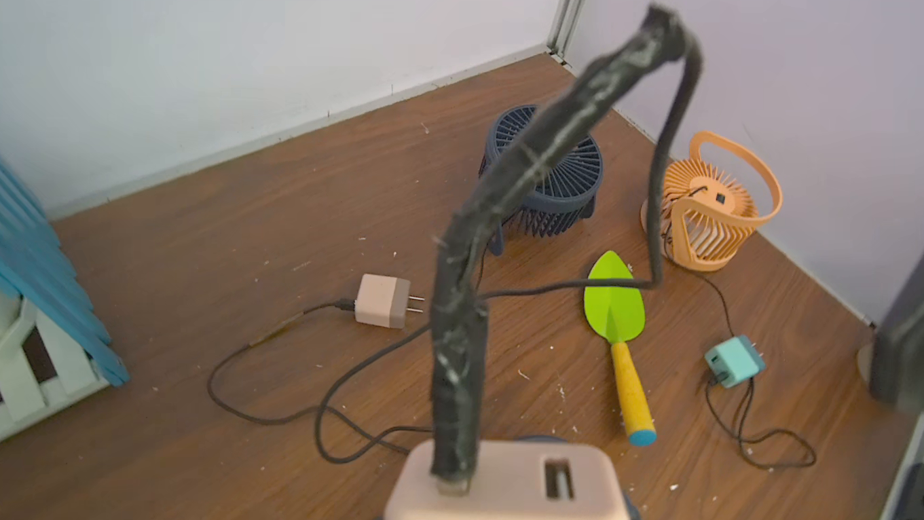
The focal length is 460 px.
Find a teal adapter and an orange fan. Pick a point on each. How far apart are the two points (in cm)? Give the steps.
Teal adapter: pixel (735, 362), depth ≈ 47.4 cm
Orange fan: pixel (713, 218), depth ≈ 51.7 cm
Difference in the image plane ≈ 14.3 cm
Depth difference = 51.7 − 47.4 = 4.3 cm
Total distance = √(difference in the image plane² + depth difference²) = √(14.3² + 4.3²) = 14.9 cm
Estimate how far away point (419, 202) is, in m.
0.532
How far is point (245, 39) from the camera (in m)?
0.461
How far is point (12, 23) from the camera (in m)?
0.349
